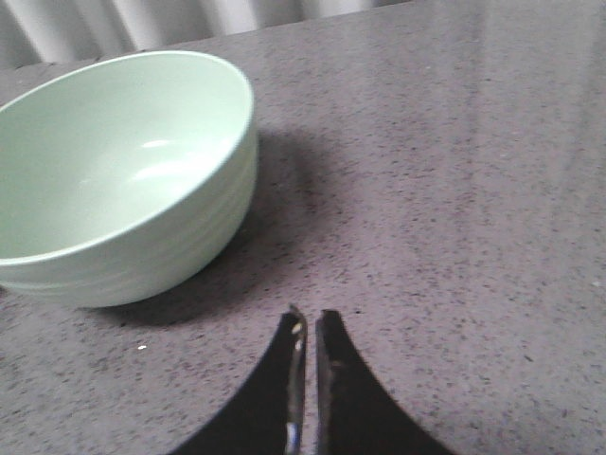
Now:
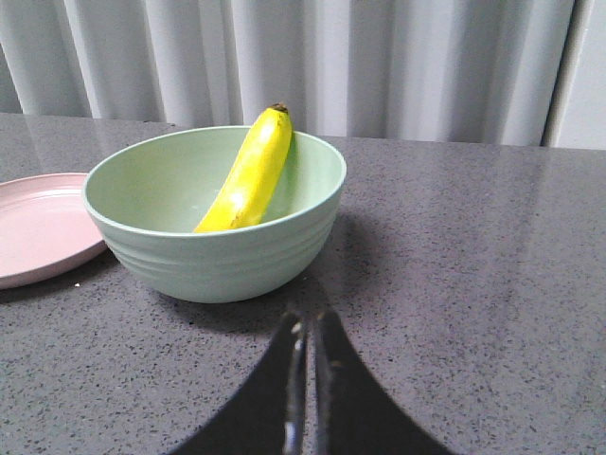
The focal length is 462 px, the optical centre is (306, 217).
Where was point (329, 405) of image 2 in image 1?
on the gripper
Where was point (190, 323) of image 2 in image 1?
[122, 325]
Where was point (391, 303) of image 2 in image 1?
[346, 238]
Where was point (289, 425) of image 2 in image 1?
on the gripper
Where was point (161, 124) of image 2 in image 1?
[38, 66]
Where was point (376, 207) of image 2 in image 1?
[308, 115]
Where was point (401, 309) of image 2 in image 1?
[359, 243]
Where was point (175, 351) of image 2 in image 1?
[111, 366]
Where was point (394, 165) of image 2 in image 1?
[319, 54]
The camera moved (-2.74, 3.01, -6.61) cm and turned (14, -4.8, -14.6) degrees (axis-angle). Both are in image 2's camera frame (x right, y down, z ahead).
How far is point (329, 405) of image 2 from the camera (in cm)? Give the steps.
In image 1: it moves with the camera, so can't triangulate
Depth by eye ≈ 7.5 cm
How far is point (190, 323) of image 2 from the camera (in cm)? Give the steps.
In image 1: (122, 325)
Lens distortion: small
With the camera's turn undone = (122, 325) rotated by (-14, 4.8, 14.6) degrees = (116, 397)
Disparity in x = 116 - 190 = -74 px
Pixels from centre = 116 - 306 = -190 px
Depth = (focal length × move right - pixels from centre × move ahead) / disparity = (462 × (-2.74) - (-190) × (-6.61)) / (-74) = (-1265.88 - 1255.9) / (-74) = -2521.78 / (-74) = 34.1 cm
